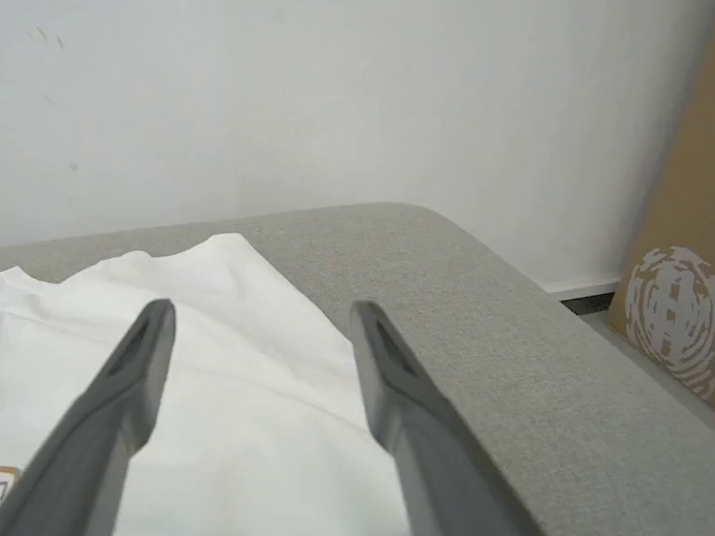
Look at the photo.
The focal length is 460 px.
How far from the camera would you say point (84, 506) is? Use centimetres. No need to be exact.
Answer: ~6 centimetres
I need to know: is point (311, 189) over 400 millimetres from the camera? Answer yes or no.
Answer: yes
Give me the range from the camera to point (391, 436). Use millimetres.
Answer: ~87 millimetres
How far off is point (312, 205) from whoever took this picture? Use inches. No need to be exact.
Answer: ~27 inches
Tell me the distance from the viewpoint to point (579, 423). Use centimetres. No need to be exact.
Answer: ~29 centimetres
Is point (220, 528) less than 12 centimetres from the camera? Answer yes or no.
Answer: no
